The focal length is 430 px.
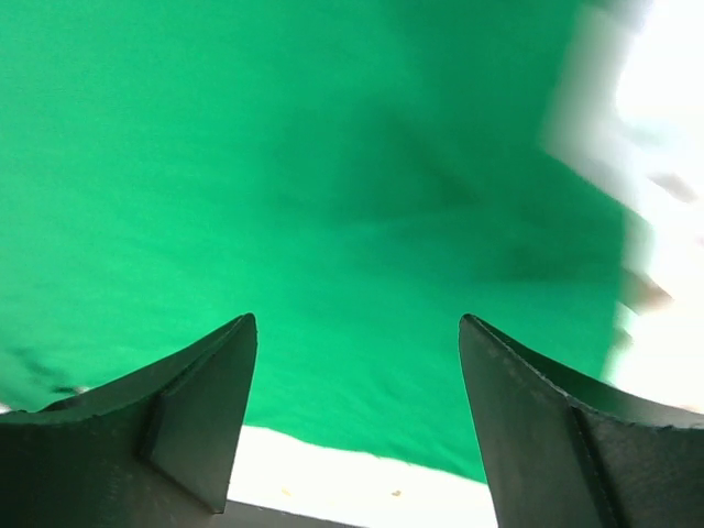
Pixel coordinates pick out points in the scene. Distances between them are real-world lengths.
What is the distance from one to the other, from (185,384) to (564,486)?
7.4 centimetres

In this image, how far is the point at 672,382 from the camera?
0.168 meters

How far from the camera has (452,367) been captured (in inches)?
7.78

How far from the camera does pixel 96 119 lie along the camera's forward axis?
0.171m

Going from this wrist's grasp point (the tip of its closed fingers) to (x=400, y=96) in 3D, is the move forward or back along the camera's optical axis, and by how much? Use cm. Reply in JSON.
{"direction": "back", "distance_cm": 1.8}

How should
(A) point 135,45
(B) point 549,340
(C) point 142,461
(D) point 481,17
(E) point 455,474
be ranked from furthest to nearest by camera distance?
1. (E) point 455,474
2. (B) point 549,340
3. (A) point 135,45
4. (D) point 481,17
5. (C) point 142,461

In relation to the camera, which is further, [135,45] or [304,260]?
[304,260]

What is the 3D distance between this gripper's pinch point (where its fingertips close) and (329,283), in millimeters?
42

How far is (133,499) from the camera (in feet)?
0.231

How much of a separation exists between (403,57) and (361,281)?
0.088 m

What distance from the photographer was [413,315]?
0.185 metres

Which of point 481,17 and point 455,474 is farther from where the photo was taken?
point 455,474

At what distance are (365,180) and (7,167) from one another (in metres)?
0.181

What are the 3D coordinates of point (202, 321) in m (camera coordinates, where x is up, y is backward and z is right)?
(-0.028, -0.235, -0.086)

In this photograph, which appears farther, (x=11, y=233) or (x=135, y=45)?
(x=11, y=233)

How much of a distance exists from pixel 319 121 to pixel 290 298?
87 millimetres

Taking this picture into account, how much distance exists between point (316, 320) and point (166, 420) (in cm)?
12.6

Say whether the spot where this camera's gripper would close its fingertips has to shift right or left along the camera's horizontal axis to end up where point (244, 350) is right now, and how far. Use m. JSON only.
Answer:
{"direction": "left", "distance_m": 0.034}

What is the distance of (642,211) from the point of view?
0.131m

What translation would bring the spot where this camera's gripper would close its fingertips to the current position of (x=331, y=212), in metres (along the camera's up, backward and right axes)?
(0.040, -0.016, -0.010)

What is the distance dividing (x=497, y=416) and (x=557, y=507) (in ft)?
0.107

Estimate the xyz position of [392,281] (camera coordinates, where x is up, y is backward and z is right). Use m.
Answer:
(-0.004, -0.177, 0.013)

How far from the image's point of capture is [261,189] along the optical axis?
0.168 meters

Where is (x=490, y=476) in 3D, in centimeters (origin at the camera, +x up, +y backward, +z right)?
(-5.6, -11.7, 3.5)

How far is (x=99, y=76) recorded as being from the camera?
6.23 inches

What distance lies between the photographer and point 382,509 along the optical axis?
32.0cm

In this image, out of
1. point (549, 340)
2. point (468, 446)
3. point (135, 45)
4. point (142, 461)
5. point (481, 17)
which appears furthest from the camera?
point (468, 446)
